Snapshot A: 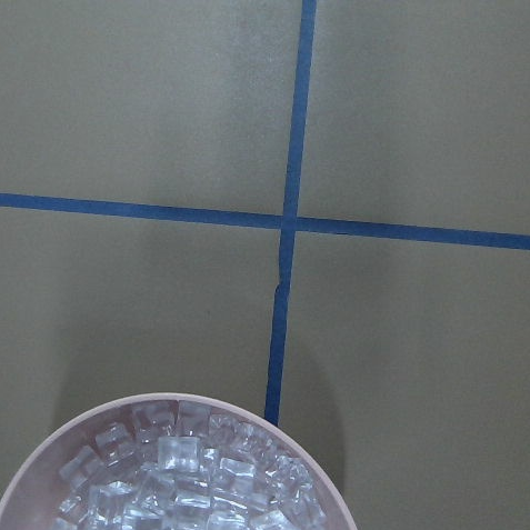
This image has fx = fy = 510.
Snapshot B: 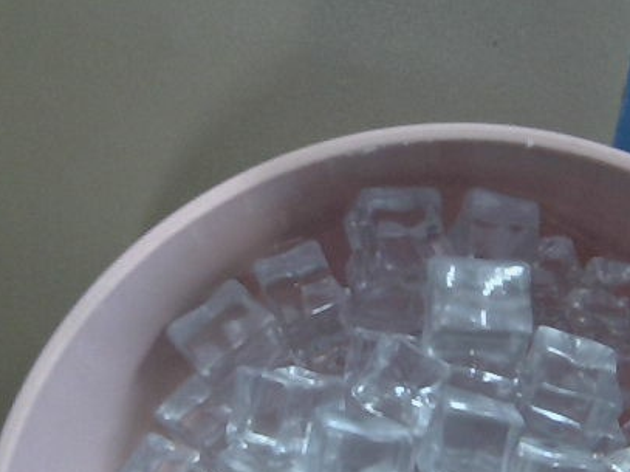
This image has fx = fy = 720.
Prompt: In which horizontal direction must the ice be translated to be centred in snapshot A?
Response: right

